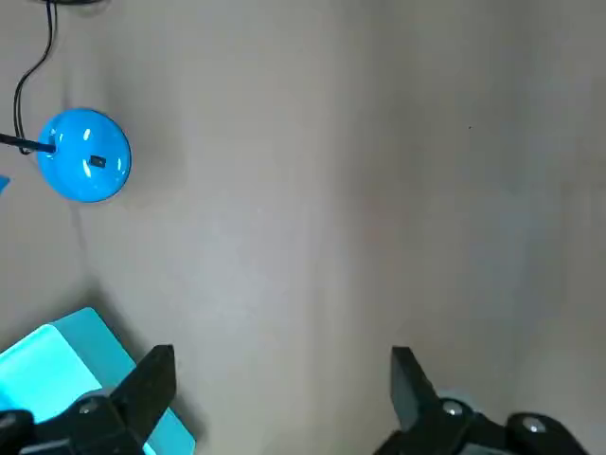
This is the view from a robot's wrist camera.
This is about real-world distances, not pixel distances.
Now find how far the point at (57, 308) is from the point at (550, 221). Roughly is fine.

817mm

Now find how far the point at (29, 306) is from the point at (180, 405). Roughly is fine.

299mm

Now find how far the point at (474, 228) is from the point at (6, 290). Roughly is fine.

770mm

Report the depth value at the point at (180, 405). Roughly is fine.

627mm

what is distance of the point at (57, 308) to the camera
Roughly is fine.

603mm

please estimate depth for the point at (269, 116)
Roughly is fine.

563mm

